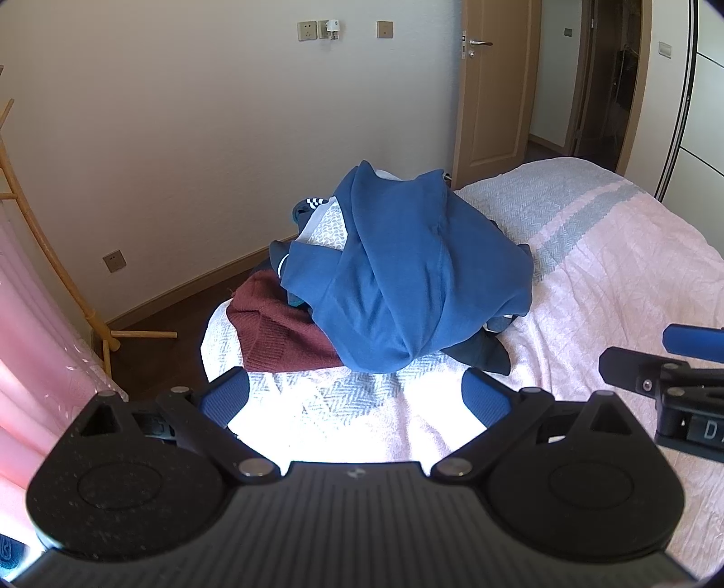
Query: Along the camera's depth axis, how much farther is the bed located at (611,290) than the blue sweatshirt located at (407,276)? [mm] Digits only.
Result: 204
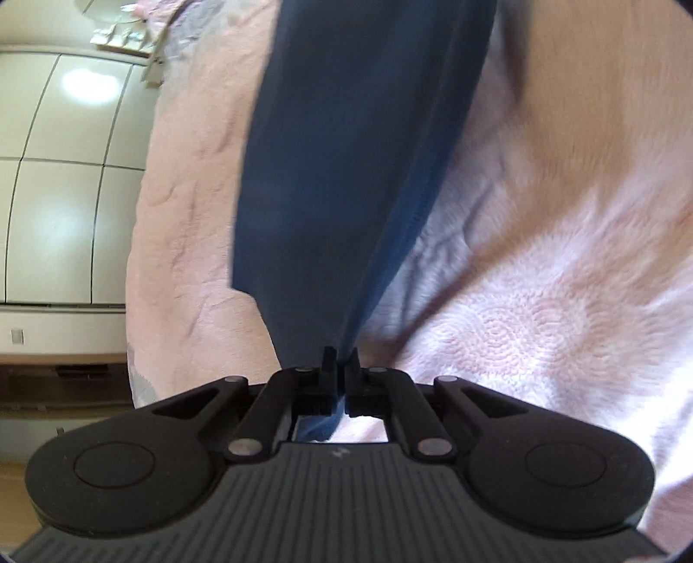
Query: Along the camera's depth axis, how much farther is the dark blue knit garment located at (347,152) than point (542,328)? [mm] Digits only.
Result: 49
